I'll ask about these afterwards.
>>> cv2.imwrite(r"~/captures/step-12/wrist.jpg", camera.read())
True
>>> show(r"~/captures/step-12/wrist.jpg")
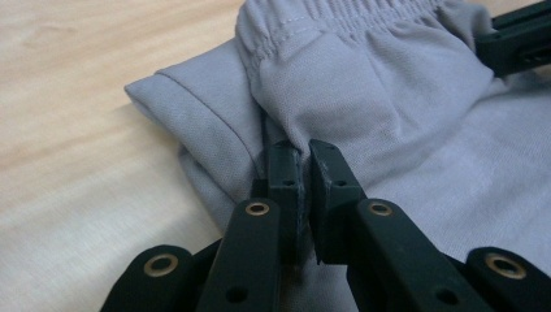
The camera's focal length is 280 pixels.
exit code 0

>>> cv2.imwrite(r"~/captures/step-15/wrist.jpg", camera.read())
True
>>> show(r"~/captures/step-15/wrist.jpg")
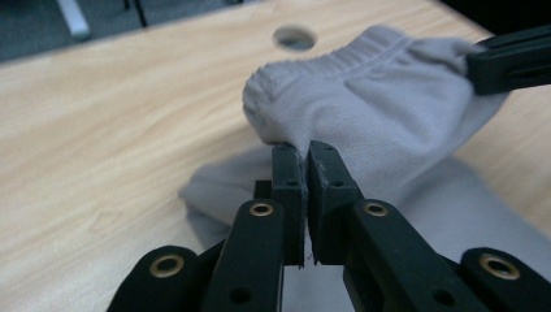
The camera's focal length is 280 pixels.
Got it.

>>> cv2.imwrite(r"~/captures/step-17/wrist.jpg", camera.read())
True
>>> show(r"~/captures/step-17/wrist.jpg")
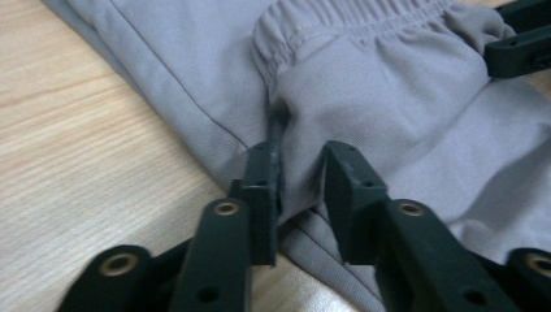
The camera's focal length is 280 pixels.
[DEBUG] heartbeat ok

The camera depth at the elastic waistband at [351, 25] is 14 cm.
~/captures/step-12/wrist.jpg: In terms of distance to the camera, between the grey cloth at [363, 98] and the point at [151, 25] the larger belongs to the point at [151, 25].
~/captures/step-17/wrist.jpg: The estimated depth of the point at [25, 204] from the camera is 10 cm.
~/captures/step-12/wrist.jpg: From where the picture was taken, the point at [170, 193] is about 11 cm away.
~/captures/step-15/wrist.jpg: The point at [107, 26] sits 126 cm from the camera.
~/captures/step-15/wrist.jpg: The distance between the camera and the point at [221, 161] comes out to 22 cm.
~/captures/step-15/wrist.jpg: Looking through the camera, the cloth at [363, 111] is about 12 cm away.
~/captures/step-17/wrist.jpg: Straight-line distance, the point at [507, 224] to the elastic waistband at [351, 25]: 11 cm.
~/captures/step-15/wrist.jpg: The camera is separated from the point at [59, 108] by 24 cm.
